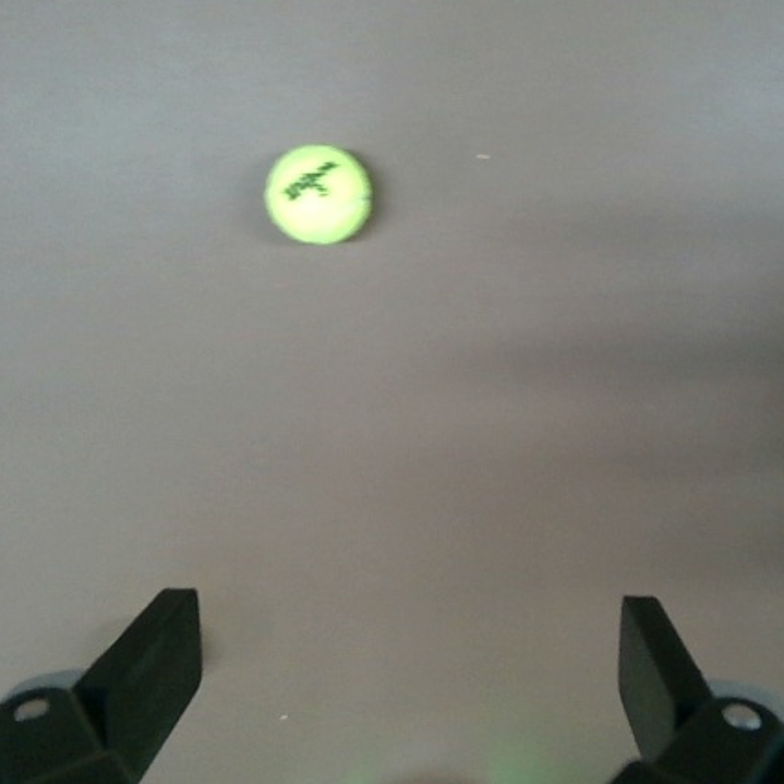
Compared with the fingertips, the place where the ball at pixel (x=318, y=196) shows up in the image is higher.
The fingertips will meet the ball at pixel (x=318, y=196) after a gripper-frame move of 82 millimeters left, 147 millimeters up and 328 millimeters forward.
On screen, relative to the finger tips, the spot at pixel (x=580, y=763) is lower.
